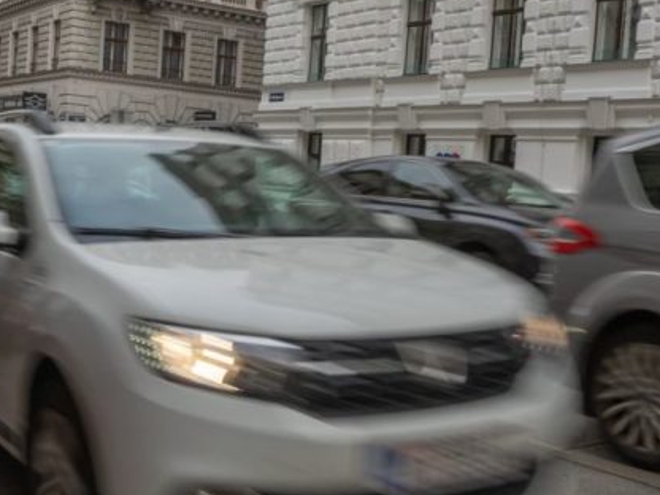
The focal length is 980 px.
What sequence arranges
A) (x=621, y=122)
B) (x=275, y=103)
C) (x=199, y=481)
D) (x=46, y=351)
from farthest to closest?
(x=275, y=103) → (x=621, y=122) → (x=46, y=351) → (x=199, y=481)

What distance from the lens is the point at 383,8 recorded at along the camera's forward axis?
23040 mm

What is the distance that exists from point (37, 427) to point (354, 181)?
753 cm

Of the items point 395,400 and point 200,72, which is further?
point 200,72

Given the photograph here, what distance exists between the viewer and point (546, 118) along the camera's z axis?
18464mm

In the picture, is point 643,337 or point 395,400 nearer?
point 395,400

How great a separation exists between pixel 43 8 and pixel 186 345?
133 feet

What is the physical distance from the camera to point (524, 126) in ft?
62.0

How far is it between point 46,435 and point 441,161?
7.09 m

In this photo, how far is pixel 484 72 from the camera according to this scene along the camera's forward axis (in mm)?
19978

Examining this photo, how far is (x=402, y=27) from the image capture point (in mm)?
22727

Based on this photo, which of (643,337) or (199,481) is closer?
(199,481)

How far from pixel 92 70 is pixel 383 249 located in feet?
119

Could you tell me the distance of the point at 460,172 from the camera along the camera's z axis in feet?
31.6

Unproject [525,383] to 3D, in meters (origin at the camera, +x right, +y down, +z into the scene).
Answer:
(0.63, 0.44, 3.20)

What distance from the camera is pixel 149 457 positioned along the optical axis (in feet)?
9.00

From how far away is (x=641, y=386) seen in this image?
471 cm

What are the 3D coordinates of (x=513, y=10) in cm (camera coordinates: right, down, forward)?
(370, -479, 1980)

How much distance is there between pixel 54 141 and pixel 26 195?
1.19 feet

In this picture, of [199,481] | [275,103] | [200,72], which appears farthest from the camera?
[200,72]

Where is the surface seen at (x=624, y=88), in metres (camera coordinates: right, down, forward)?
(5.09, -2.76, 17.04)

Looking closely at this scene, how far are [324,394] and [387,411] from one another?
0.21 m

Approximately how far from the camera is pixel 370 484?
273 centimetres
